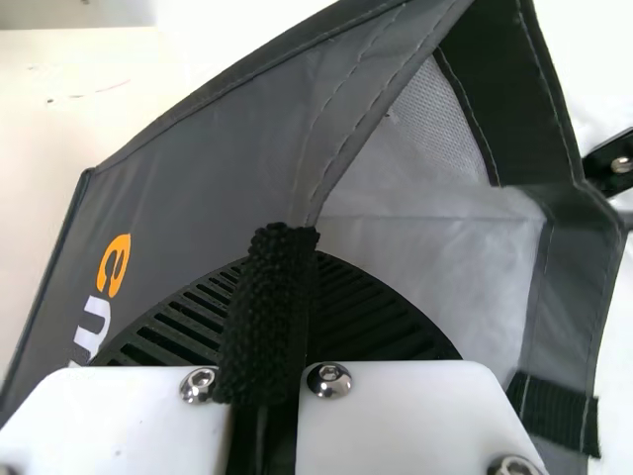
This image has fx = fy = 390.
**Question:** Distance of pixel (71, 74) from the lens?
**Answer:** Pixel (71, 74) lies at roughly 57.3 cm from the camera.

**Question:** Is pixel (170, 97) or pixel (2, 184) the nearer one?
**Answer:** Between pixel (170, 97) and pixel (2, 184), the one more in the foreground is pixel (2, 184).

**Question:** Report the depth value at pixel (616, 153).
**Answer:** The distance between the lens and pixel (616, 153) is 29.7 cm.

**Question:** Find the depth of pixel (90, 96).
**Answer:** In camera coordinates, pixel (90, 96) has a depth of 57.2 cm.

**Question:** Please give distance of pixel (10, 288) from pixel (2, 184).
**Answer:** distance from pixel (10, 288) to pixel (2, 184) is roughly 13.1 cm

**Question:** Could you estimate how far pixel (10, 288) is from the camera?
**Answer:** The z-distance from the camera to pixel (10, 288) is 42.4 cm.

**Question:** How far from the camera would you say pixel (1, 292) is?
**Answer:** Pixel (1, 292) sits 41.9 cm from the camera.

